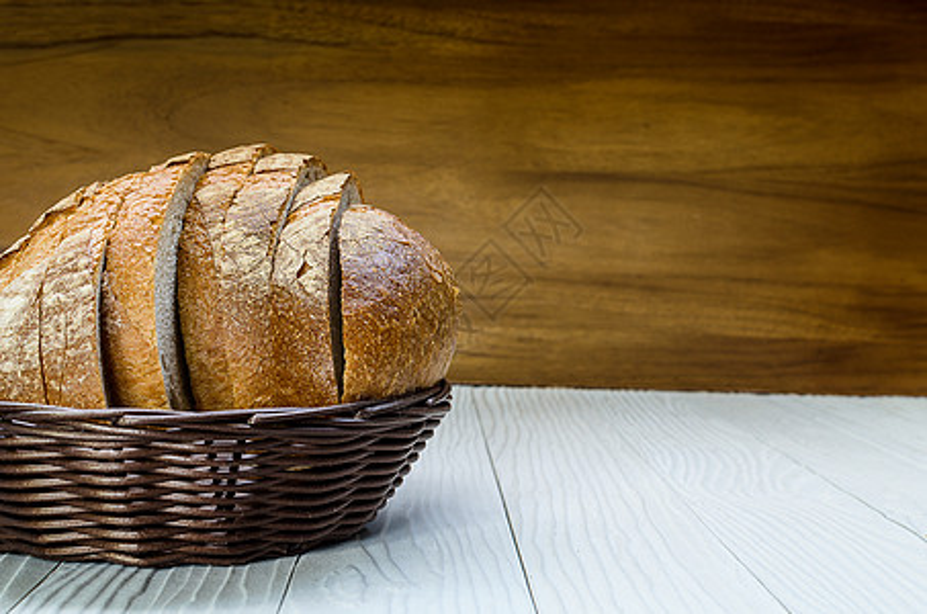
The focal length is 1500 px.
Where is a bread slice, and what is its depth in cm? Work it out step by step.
Position in the image: (209, 275)
Edge pixels: (197, 408), (222, 152)
Size in the image = √((222 − 197)² + (408 − 152)²) = 257 px
True size ≈ 10.7 cm
Depth = focal length × true size / size in the image = 1500 × 10.7 / 257 = 62.5 cm
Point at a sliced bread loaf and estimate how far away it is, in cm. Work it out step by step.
Position in the image: (148, 289)
Edge pixels: (138, 406), (158, 166)
Size in the image = √((158 − 138)² + (406 − 166)²) = 241 px
True size ≈ 9.8 cm
Depth = focal length × true size / size in the image = 1500 × 9.8 / 241 = 61.0 cm
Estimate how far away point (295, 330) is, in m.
0.610
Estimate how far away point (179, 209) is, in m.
0.641
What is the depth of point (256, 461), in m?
0.576
